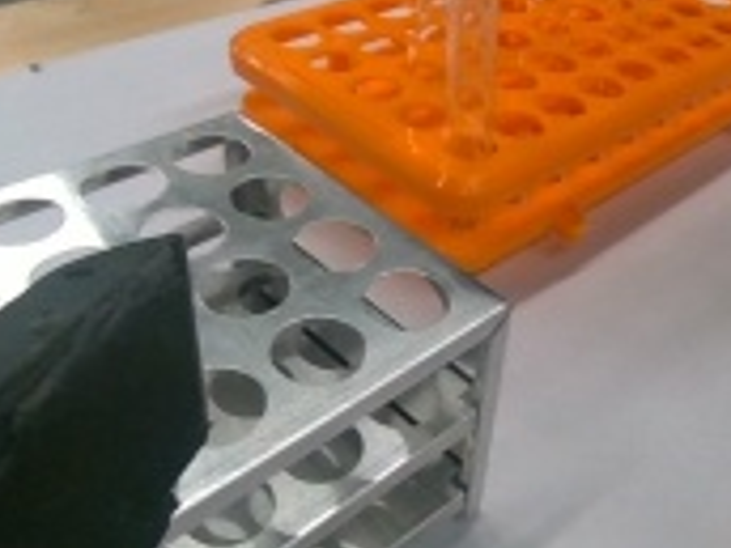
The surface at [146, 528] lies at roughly 3.4 in from the camera.
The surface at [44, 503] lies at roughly 2.9 in from the camera.
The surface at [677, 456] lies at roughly 10.1 in from the camera.
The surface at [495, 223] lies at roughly 12.0 in from the camera.
